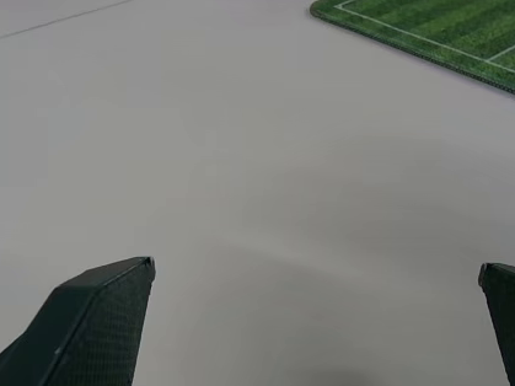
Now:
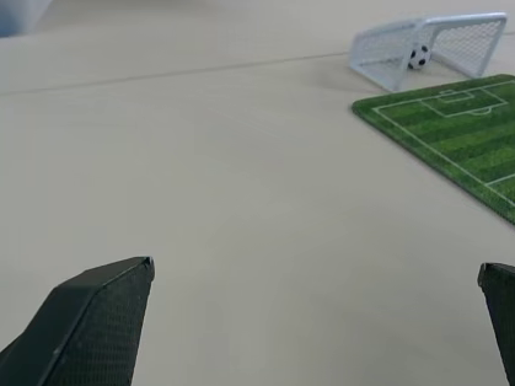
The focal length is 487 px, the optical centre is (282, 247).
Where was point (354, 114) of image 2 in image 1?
[314, 17]
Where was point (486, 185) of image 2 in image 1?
[487, 61]
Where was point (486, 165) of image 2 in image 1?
[483, 39]
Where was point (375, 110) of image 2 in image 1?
[338, 7]
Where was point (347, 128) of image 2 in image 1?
[309, 35]
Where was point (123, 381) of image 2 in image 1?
on the gripper
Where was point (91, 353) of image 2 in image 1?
on the gripper
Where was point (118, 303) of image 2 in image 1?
on the gripper
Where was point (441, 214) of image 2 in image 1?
[437, 105]
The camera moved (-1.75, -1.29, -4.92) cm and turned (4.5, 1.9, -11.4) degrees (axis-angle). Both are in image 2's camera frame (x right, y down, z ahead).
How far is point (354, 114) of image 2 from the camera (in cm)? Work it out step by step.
In image 1: (314, 17)
Lens distortion: small
Corrected for the turn = (314, 17) rotated by (-4.5, -1.9, 11.4) degrees = (337, 71)
Parallax in y = 71 - 114 = -43 px
Pixels from centre = 71 - 247 = -176 px
Depth = (focal length * move down - pixels from centre * move ahead) / parallax = (487 * (-1.29) - (-176) * (-4.92)) / (-43) = (-628.23 - 865.92) / (-43) = -1494.15 / (-43) = 34.7 cm
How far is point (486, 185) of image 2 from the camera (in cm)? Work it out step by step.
In image 1: (487, 61)
Lens distortion: small
Corrected for the turn = (487, 61) rotated by (-4.5, -1.9, 11.4) degrees = (492, 146)
Parallax in y = 146 - 185 = -39 px
Pixels from centre = 146 - 247 = -101 px
Depth = (focal length * move down - pixels from centre * move ahead) / parallax = (487 * (-1.29) - (-101) * (-4.92)) / (-39) = (-628.23 - 496.92) / (-39) = -1125.15 / (-39) = 28.9 cm
